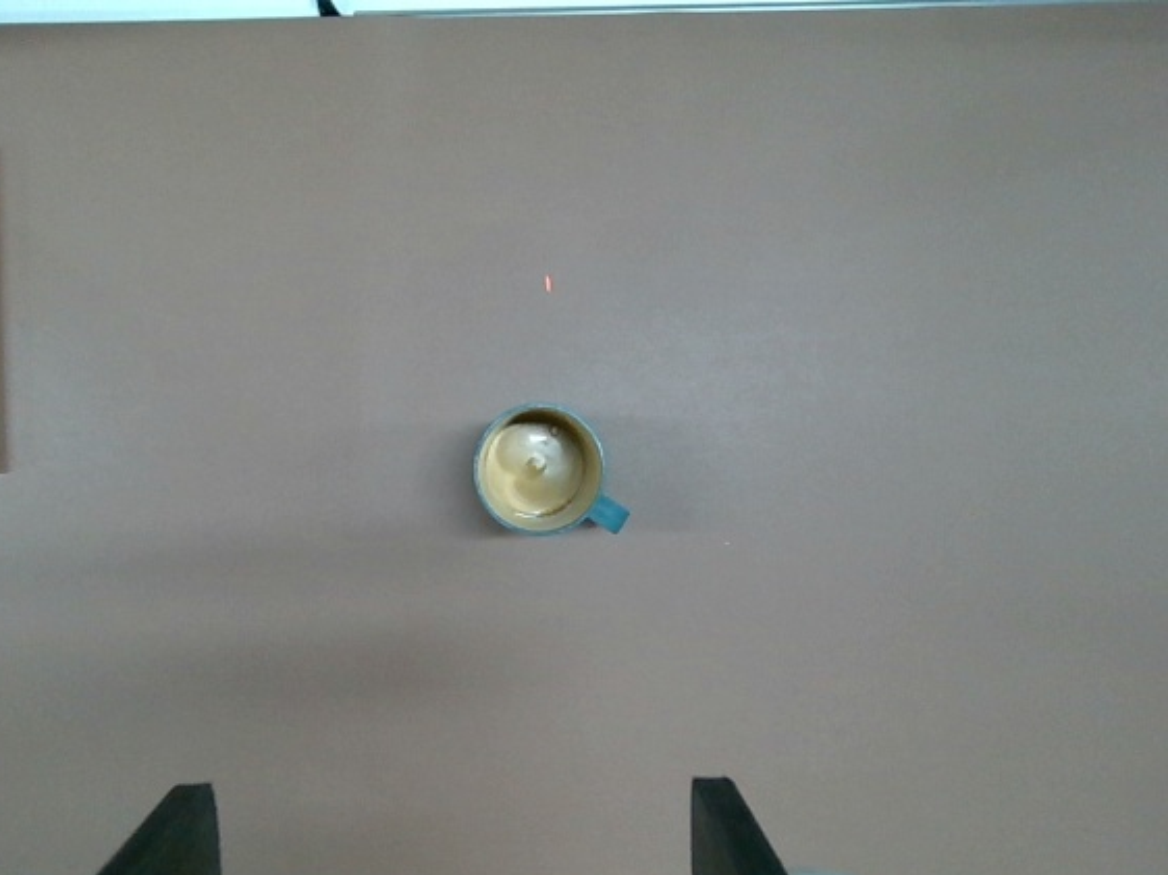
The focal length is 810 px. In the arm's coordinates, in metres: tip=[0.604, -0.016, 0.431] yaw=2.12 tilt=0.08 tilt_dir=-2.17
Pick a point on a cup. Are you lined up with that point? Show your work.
Cup: at (543, 470)
Spot straight below the gripper: (508, 559)
Offset right in the picture ~ 0.027 m
Offset up in the picture ~ 0.065 m
Picture right, in the arm's axes = (cos(yaw), sin(yaw)) = (cos(2.12), sin(2.12)) = (-0.522, 0.853)
Picture up, in the arm's axes = (-sin(yaw), cos(yaw)) = (-0.853, -0.522)
Move = offset right * picture right + offset up * picture up = 0.027 * (-0.522, 0.853) + 0.065 * (-0.853, -0.522) = (-0.070, -0.011) m
Goal = tip + move = (0.604, -0.016) + (-0.070, -0.011) = (0.534, -0.027) m
Distance to move = sqrt((-0.070)**2 + (-0.011)**2) = 0.071 m
Lined up (within 0.02 m)? 0.071 >= 0.02, so no
